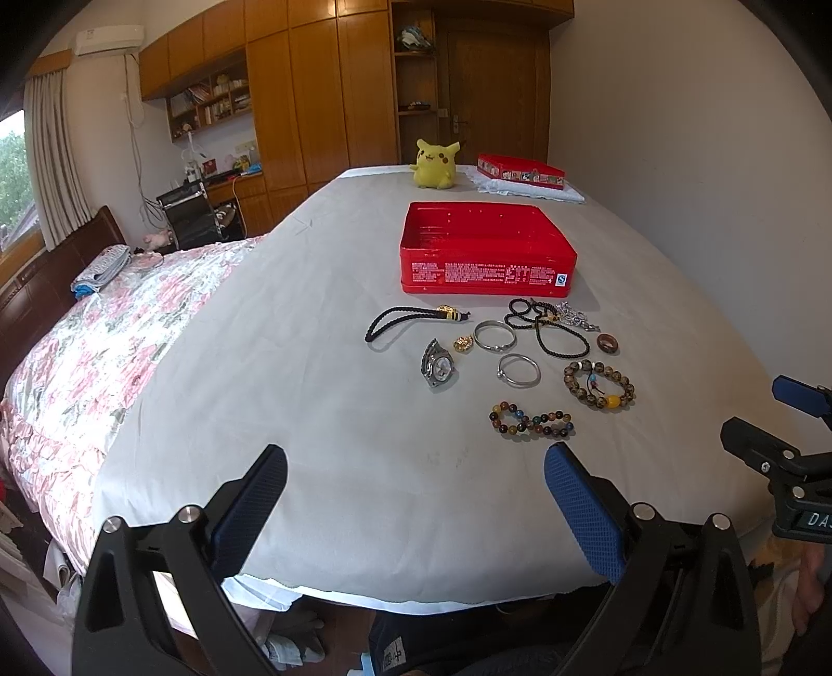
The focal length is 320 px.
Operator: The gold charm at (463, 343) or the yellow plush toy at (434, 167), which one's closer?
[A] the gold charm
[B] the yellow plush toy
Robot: [A]
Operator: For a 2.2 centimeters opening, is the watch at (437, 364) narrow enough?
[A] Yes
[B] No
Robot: [B]
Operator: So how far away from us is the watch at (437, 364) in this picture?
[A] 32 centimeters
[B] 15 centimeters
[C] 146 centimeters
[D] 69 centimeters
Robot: [A]
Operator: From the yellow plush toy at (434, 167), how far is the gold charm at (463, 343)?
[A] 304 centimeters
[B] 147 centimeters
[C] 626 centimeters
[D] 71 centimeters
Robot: [D]
